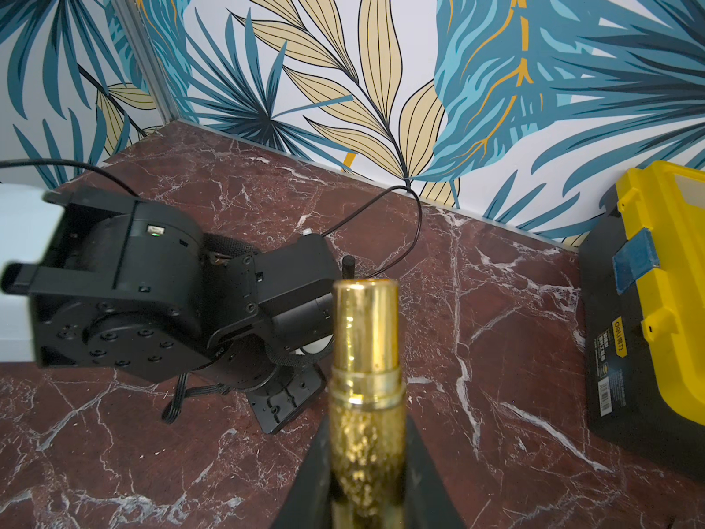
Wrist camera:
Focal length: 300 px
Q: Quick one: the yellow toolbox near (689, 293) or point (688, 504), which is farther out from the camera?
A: Point (688, 504) is more distant.
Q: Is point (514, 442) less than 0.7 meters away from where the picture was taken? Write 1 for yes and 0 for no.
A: 1
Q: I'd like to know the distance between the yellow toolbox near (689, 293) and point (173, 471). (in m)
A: The distance is about 0.554 meters.
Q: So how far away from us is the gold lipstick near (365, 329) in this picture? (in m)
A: The depth is 0.071 meters.
